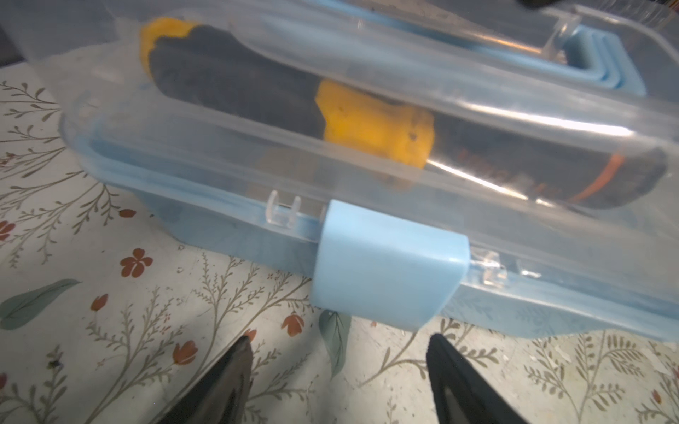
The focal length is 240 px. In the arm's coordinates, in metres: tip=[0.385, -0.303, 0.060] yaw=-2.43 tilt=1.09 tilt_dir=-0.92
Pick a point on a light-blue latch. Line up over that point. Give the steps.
Light-blue latch: at (386, 271)
Going straight down, the gripper lands at: (328, 362)
Error right in the image ≈ 0.012 m
Error up in the image ≈ 0.017 m
Image right, in the arm's axes = (cos(yaw), sin(yaw)) = (cos(-2.43), sin(-2.43)) = (-0.757, -0.653)
Image up, in the arm's axes = (-sin(yaw), cos(yaw)) = (0.653, -0.757)
Move = error right × image right + error up × image up = 0.012 × (-0.757, -0.653) + 0.017 × (0.653, -0.757) = (0.002, -0.021) m
New position = tip + move = (0.385, -0.303) + (0.002, -0.021) = (0.387, -0.324) m
Length of the move = √(0.002² + (-0.021)²) = 0.021 m
Lined up to begin with (within 0.02 m)? 0.021 ≥ 0.02, so no
